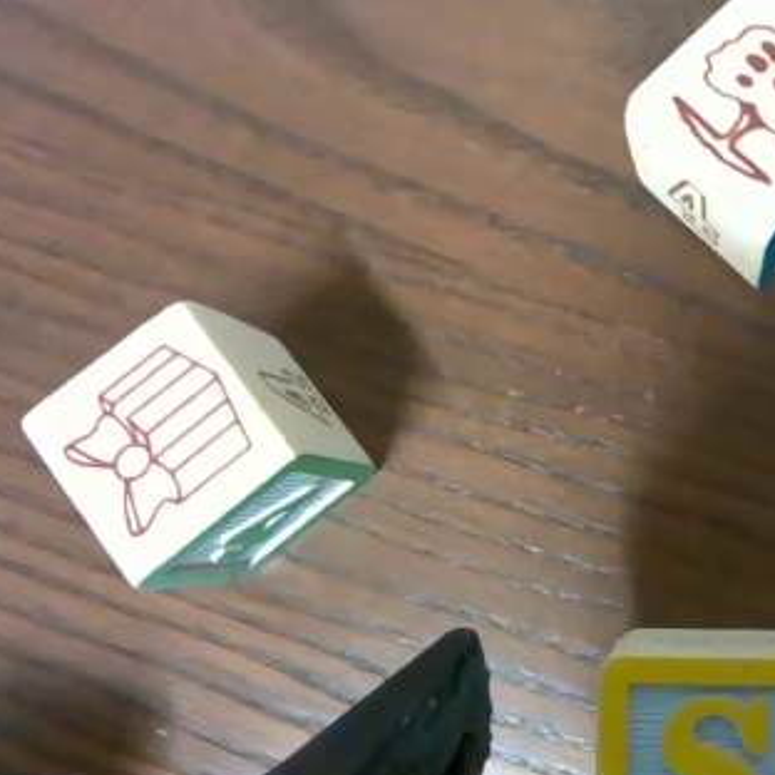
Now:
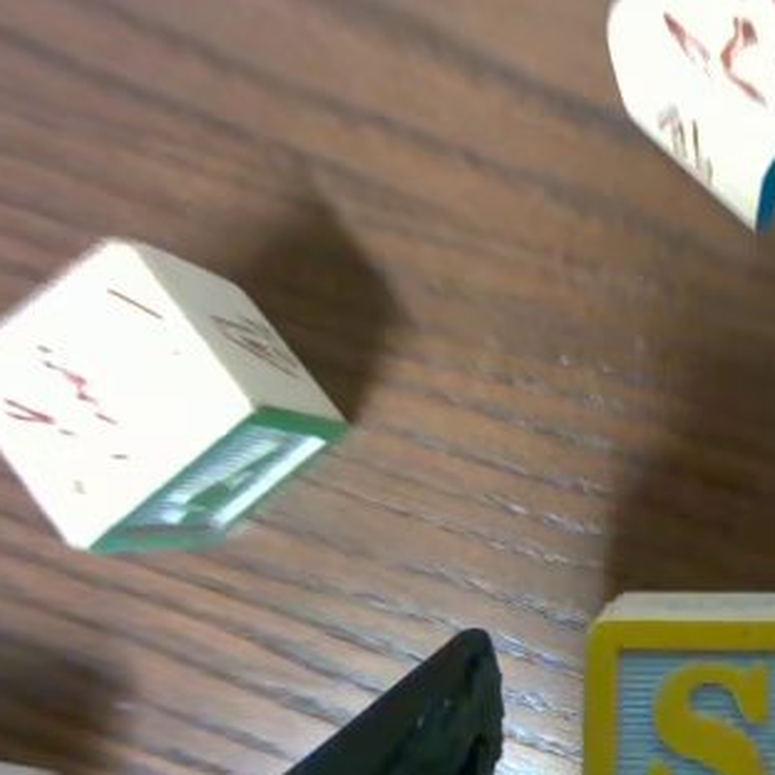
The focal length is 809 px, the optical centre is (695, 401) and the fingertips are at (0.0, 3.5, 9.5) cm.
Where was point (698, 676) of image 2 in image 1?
[703, 709]
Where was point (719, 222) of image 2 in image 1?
[724, 281]
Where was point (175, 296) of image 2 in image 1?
[224, 352]
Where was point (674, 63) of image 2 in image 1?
[687, 143]
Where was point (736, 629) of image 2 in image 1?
[738, 666]
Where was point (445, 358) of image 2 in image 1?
[468, 407]
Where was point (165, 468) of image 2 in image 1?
[213, 511]
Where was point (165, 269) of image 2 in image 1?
[216, 327]
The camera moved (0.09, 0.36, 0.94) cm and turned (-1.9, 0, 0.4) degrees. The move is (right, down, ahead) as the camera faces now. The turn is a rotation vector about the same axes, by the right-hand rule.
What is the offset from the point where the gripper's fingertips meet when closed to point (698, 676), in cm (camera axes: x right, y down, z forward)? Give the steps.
Match in image 1: (703, 709)
Lens distortion: small
Corrected for the turn = (703, 709) rotated by (1.9, 0, -0.4) degrees = (705, 679)
Disparity in x = 705 - 698 = 7 px, too small to triangulate
Estimated depth ≈ 8.9 cm
Right of the camera = (x - centre x) × depth / focal length = (698 - 695) × 8.9 / 809 = 0.0 cm
Down from the camera = (y - centre y) × depth / focal length = (676 - 401) × 8.9 / 809 = 3.0 cm
From the fingertips = (right, down, depth) - fingertips = (0.0, 3.0, 8.9) - (0.0, 3.5, 9.5) = (0.0, -0.5, -0.6) cm
Is that point where the fingertips would close? yes
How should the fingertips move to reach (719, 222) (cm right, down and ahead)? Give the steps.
Match in image 1: (724, 281)
Lens distortion: small
Corrected for the turn = (724, 281) rotated by (1.9, 0, -0.4) degrees = (723, 253)
Disparity in y = 253 - 222 = 31 px
Pixels from centre = 253 - 401 = -148 px
Depth = (focal length × move down - pixels from centre × move ahead) / disparity = (809 × 0.36 - (-148) × 0.94) / 31 = (291.24 - (-139.12)) / 31 = 430.36 / 31 = 13.9 cm
Right of the camera = (x - centre x) × depth / focal length = (719 - 695) × 13.9 / 809 = 0.4 cm
Down from the camera = (y - centre y) × depth / focal length = (222 - 401) × 13.9 / 809 = -3.1 cm
From the fingertips = (right, down, depth) - fingertips = (0.4, -3.1, 13.9) - (0.0, 3.5, 9.5) = (0.4, -6.6, 4.4) cm
Is that point where the fingertips would close? no
